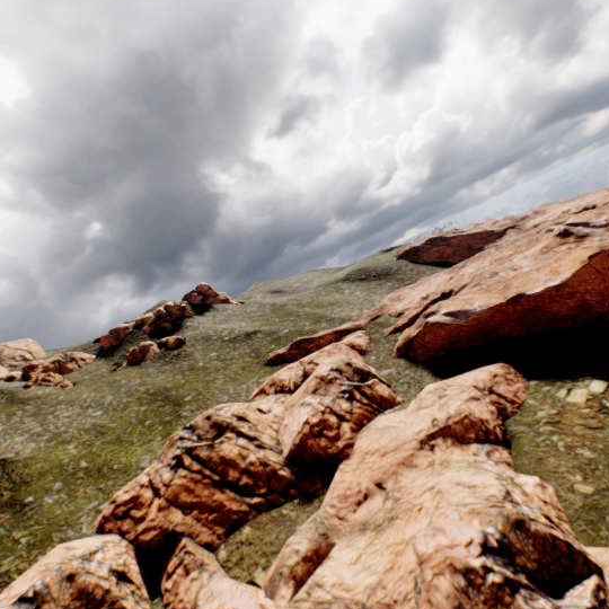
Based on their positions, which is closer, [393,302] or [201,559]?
[201,559]

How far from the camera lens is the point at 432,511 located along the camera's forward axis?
860 inches

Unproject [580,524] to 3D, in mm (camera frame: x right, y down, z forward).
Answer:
(18032, 14408, 24004)

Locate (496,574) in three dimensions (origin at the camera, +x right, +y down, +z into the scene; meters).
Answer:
(8.98, 12.60, 17.24)

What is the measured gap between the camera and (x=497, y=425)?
32.3 meters

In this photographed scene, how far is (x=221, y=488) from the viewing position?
32.9 metres

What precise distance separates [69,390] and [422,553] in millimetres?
67387

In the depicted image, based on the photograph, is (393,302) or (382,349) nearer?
(382,349)

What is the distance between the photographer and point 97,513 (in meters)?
37.3

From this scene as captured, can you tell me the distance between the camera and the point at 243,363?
64100 mm

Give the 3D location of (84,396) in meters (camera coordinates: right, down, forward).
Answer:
(-38.64, 16.14, 64.22)

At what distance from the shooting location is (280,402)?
46862 millimetres

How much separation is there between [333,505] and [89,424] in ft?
137

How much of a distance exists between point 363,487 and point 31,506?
35928 mm

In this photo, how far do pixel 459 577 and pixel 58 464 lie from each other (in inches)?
1860

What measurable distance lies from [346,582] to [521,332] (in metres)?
37.1

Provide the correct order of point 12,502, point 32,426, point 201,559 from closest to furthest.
1. point 201,559
2. point 12,502
3. point 32,426

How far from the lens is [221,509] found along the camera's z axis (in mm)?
31946

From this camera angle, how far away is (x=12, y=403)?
62096mm

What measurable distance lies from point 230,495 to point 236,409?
9.66m

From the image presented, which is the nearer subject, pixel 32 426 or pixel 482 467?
pixel 482 467

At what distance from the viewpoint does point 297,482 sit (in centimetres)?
3385

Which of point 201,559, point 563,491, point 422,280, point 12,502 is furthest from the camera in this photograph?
point 422,280
